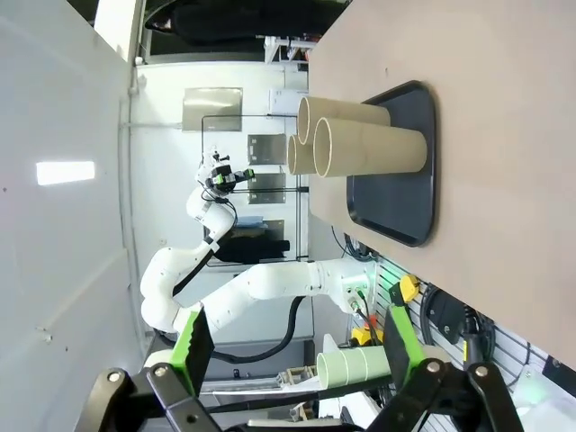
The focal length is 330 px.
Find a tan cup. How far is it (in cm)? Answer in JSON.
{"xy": [351, 148], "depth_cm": 42.1}
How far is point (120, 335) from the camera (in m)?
3.448
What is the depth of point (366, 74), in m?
0.634
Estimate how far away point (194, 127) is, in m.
4.023
